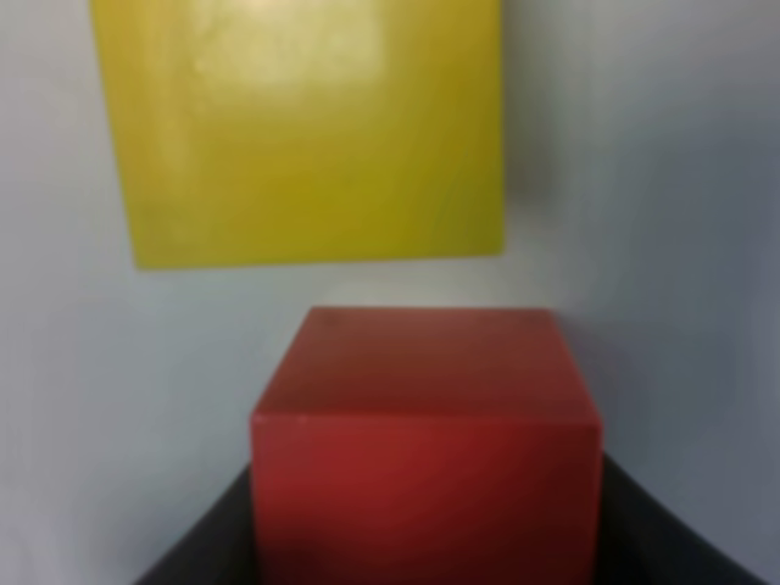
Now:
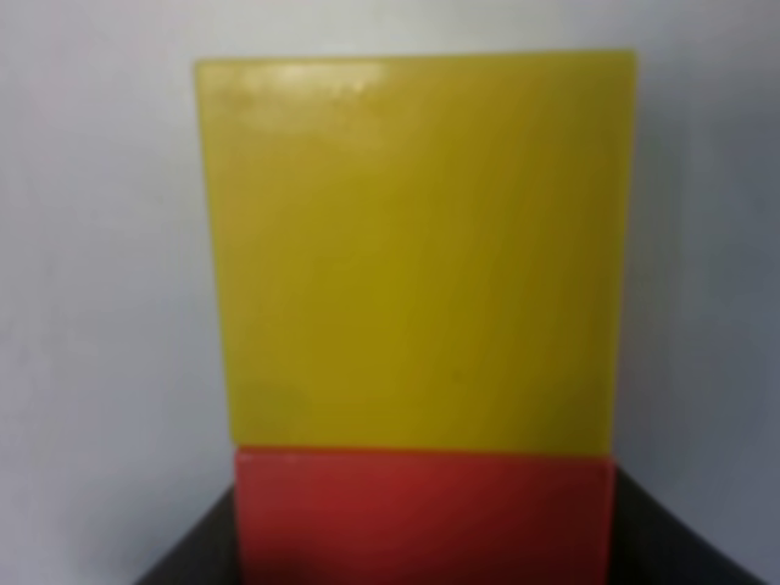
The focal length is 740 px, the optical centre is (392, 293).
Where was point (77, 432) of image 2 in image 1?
out of view
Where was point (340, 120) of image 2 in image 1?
out of view
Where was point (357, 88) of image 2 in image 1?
out of view
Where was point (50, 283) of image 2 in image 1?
out of view
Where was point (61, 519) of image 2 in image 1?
out of view
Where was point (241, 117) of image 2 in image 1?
out of view
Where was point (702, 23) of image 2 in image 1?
out of view
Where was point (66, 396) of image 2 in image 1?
out of view
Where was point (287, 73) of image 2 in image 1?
out of view
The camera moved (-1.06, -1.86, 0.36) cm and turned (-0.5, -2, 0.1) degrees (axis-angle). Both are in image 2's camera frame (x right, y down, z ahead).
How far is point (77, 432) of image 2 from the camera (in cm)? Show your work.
In image 1: out of view, so can't triangulate
Depth ≈ 13.2 cm
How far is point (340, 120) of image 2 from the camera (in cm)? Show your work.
In image 1: out of view, so can't triangulate
Depth ≈ 8.3 cm
